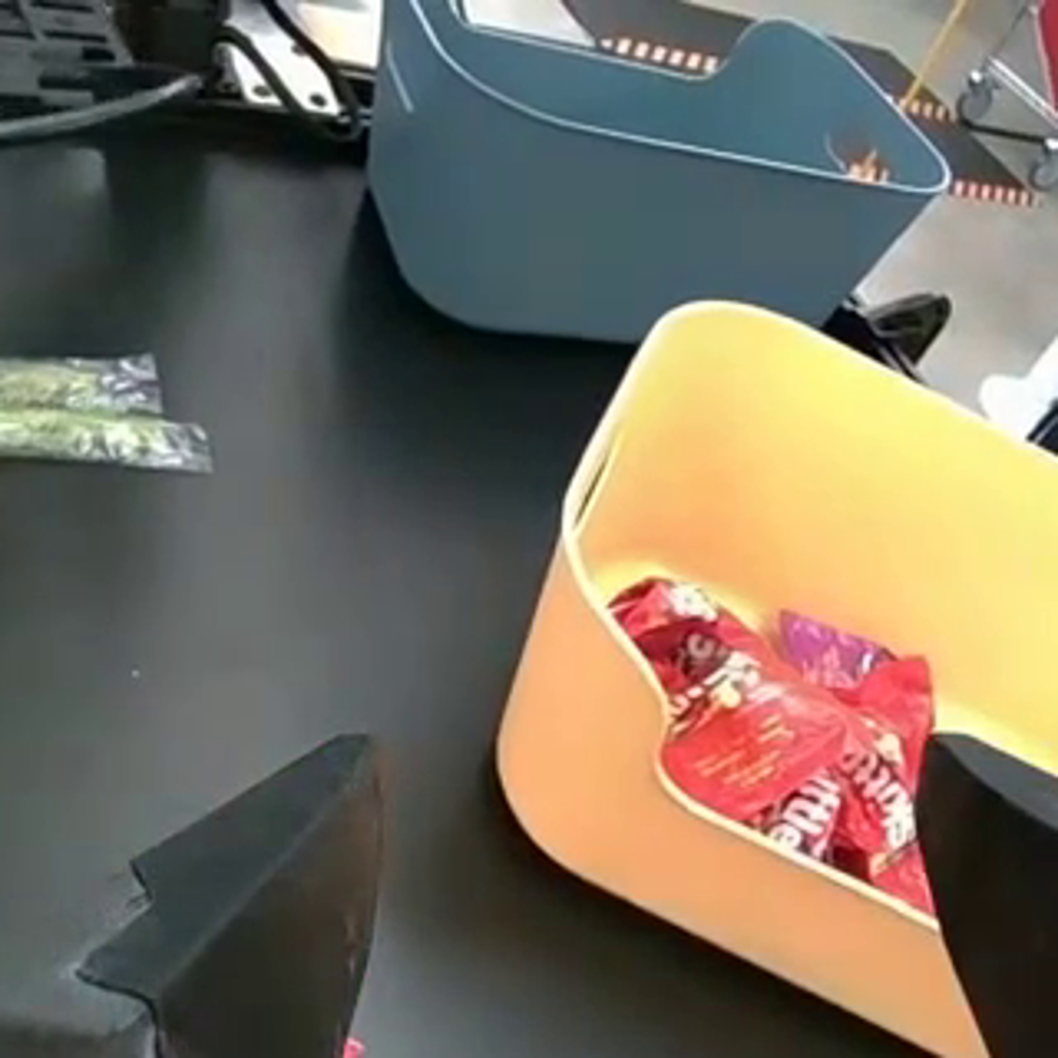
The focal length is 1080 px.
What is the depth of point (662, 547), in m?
0.429
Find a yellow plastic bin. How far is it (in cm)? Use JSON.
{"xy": [788, 481], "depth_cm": 41.4}
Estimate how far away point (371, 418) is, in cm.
46.0
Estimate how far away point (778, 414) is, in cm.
39.9
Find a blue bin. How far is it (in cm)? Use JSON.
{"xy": [606, 186], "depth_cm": 45.7}
